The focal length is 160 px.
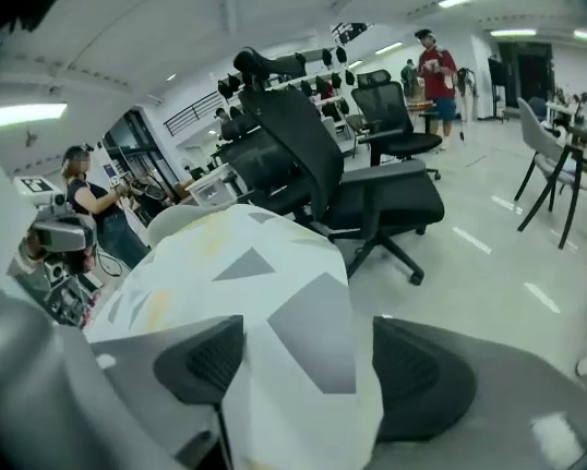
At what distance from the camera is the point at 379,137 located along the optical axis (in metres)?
0.696

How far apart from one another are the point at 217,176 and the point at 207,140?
7.524 m

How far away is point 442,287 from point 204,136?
913.6cm

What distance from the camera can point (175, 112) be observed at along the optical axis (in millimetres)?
5256

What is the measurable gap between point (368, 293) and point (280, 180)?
1.013m

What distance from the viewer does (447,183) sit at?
108.8cm

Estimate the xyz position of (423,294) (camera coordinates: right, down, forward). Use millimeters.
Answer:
(638, 301, 639)

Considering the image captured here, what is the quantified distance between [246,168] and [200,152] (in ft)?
26.760

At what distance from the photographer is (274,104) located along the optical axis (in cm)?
53.6

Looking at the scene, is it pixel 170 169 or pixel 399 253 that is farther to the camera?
pixel 170 169

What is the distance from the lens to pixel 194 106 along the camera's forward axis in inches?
214.11

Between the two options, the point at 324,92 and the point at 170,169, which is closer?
the point at 324,92

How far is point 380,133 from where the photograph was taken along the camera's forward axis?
0.703m

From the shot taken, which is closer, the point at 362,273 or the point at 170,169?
the point at 362,273

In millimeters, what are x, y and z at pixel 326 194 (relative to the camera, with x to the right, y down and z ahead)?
(130, -160, 624)

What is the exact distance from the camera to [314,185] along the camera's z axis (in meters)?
0.598

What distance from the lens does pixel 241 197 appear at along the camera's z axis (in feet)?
2.457
